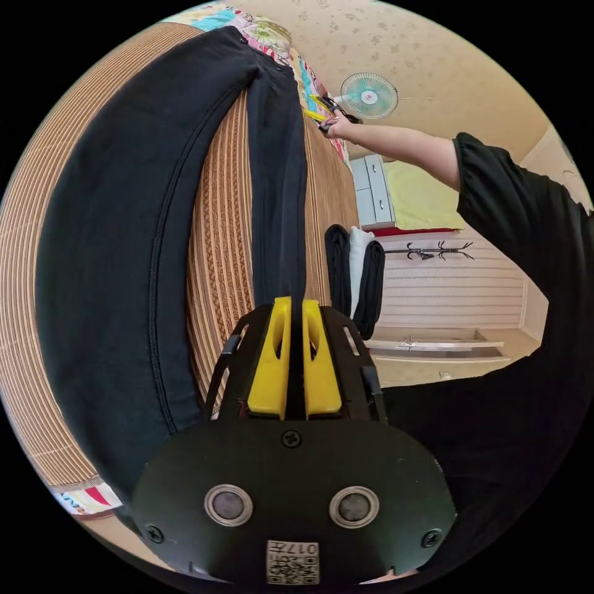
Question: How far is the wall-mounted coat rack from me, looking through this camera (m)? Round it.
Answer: 2.1 metres.

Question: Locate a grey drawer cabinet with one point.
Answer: column 374, row 189

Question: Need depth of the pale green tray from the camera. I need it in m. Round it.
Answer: No pale green tray visible.

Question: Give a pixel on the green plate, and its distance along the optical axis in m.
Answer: Green plate not found.

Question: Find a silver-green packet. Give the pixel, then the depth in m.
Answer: Not in view.

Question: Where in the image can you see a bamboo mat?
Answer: column 223, row 247

